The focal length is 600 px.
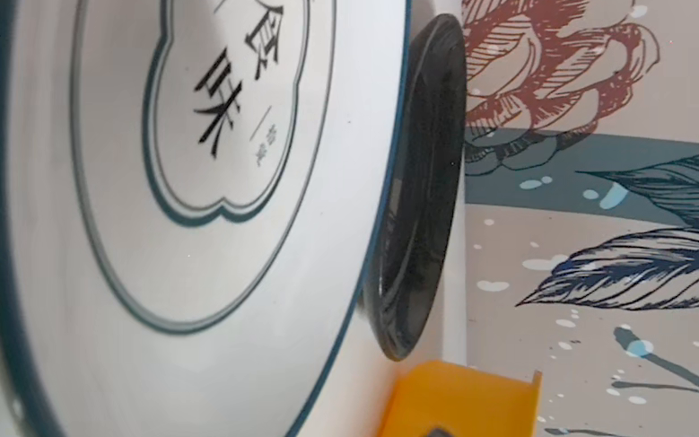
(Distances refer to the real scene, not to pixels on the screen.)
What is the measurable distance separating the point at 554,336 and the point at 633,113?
286mm

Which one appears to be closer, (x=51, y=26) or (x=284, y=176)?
(x=51, y=26)

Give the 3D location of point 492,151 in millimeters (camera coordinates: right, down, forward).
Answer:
(106, -54, 523)

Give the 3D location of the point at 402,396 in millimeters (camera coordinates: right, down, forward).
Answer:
(24, 93, 388)

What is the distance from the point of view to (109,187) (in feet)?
0.359

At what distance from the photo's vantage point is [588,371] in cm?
72.2

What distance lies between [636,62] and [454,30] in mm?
188

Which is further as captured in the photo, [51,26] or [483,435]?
[483,435]

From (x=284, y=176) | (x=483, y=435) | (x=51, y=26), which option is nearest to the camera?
(x=51, y=26)

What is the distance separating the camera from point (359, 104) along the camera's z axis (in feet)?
0.724

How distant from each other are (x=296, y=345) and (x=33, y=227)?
116mm

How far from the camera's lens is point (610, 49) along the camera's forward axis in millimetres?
430

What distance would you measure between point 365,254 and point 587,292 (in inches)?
17.53

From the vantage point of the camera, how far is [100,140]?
10.4 cm

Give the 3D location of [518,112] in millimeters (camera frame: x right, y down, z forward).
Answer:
(118, -77, 487)

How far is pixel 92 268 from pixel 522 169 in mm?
458

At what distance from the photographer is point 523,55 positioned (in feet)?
1.467

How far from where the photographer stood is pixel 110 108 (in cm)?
10.5

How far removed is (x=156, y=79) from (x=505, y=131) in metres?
0.419

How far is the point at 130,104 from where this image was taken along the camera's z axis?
110 mm

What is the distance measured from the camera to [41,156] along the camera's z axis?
91 millimetres

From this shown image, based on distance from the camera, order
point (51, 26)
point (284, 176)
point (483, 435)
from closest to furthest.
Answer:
1. point (51, 26)
2. point (284, 176)
3. point (483, 435)
